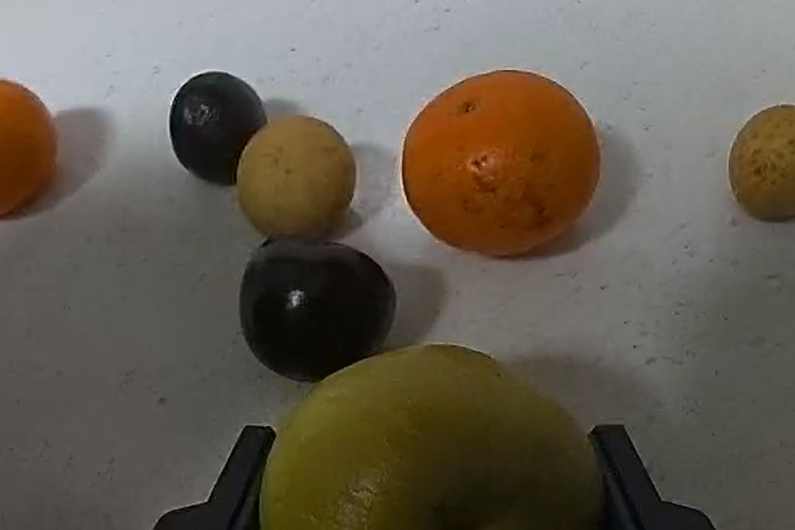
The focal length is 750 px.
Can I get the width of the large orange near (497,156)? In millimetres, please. About 41 millimeters
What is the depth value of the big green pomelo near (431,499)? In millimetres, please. About 87 millimeters
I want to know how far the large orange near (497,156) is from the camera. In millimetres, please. About 143 millimeters
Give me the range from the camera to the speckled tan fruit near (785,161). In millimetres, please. About 151 millimeters
